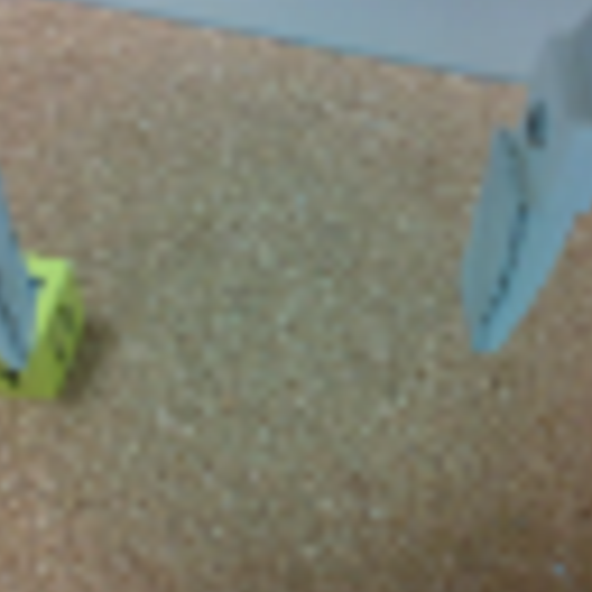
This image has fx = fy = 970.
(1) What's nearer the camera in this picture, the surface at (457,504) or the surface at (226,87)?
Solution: The nearer to the camera, of the surface at (457,504) and the surface at (226,87), is the surface at (457,504).
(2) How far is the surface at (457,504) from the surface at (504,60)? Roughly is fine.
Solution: In the real scene, the surface at (457,504) and the surface at (504,60) are separated by 20 centimeters, point to point.
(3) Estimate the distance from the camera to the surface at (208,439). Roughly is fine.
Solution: Measured from the camera, the surface at (208,439) is 32 centimeters away.
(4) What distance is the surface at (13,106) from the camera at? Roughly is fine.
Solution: In this image, the depth of the surface at (13,106) is roughly 40 centimeters.
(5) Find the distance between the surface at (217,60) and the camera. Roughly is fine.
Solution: The distance from the camera to the surface at (217,60) is 42 centimeters.
